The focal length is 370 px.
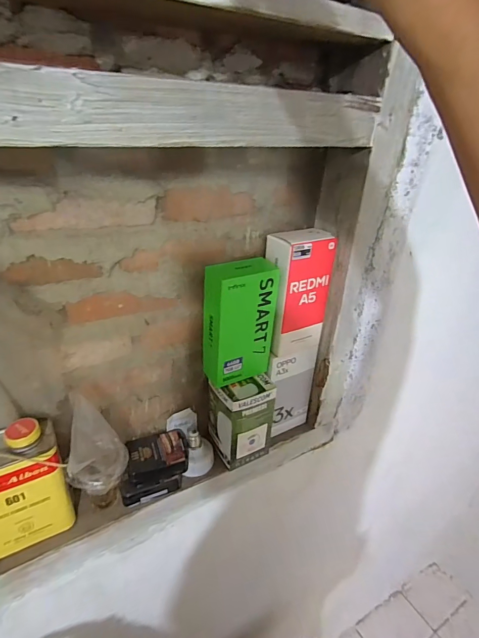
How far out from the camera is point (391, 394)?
801mm

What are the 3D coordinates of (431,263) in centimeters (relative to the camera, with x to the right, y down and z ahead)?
(77.2, -22.3, 149.7)

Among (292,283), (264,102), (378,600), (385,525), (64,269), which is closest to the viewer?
(264,102)

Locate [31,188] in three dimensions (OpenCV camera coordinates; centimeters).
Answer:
(-22.8, -14.4, 40.7)

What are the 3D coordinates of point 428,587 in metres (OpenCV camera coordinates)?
(0.968, 1.378, 1.908)

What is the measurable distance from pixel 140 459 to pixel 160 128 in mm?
464

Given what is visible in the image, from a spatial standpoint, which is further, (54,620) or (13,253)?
(54,620)

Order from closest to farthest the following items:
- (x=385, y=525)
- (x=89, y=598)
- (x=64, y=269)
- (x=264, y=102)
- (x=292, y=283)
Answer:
(x=264, y=102), (x=64, y=269), (x=292, y=283), (x=89, y=598), (x=385, y=525)

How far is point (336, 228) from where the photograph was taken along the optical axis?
0.563 metres

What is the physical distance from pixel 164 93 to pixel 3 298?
0.279 meters

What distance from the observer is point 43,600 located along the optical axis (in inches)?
21.30

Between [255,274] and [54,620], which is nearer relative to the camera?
[255,274]

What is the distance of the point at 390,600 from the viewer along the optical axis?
1862mm

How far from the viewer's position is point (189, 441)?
24.47 inches

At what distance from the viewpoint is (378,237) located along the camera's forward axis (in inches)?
22.07

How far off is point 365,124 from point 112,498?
634mm

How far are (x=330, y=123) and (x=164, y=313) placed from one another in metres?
0.348

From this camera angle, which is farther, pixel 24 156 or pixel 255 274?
pixel 255 274

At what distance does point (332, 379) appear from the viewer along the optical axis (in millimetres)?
677

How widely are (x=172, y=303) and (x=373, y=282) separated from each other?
32.4 centimetres

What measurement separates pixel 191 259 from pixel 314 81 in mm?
305

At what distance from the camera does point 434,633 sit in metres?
1.810

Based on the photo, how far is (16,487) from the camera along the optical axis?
18.08 inches
